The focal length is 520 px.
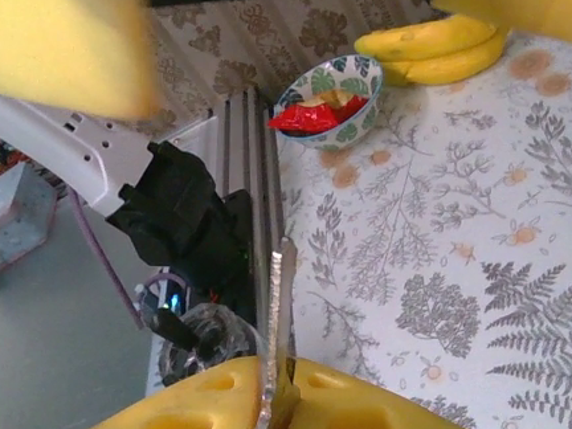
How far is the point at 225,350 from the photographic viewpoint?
0.32 m

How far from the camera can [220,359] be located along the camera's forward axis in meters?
0.31

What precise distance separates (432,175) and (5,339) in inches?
22.47

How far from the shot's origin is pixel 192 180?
448 millimetres

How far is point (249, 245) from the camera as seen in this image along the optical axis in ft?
1.67

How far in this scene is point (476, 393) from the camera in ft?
1.11

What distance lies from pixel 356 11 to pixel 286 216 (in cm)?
31.8

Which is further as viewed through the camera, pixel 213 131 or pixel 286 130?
pixel 213 131

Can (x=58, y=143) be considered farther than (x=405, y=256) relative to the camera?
No

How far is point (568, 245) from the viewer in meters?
0.36

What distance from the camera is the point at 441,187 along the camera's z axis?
453mm

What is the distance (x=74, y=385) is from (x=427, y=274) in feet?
1.25

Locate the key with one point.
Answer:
[273,338]

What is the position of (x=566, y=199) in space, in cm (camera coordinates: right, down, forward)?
(20.6, -1.2, 38.8)

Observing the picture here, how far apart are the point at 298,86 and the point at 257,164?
0.10 m

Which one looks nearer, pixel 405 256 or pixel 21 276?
pixel 405 256

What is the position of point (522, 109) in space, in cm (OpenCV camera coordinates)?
(20.9, -9.4, 46.1)

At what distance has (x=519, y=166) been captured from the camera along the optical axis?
1.397 ft
